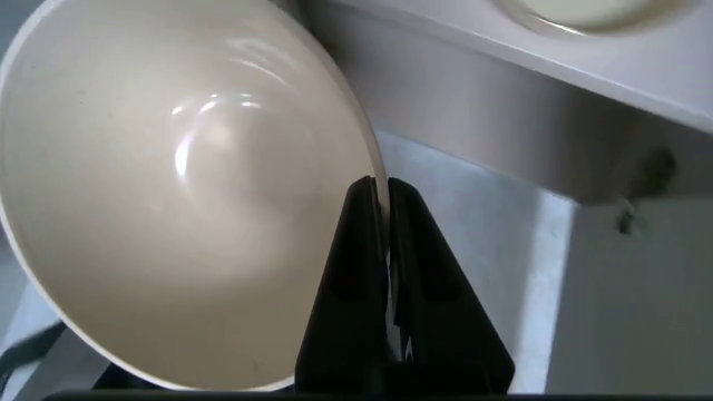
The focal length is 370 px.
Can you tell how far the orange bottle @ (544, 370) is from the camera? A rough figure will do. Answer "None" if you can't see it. None
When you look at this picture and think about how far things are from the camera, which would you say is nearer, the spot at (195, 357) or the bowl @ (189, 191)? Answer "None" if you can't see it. The spot at (195, 357)
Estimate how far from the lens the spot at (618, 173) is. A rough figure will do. Approximately 18 in
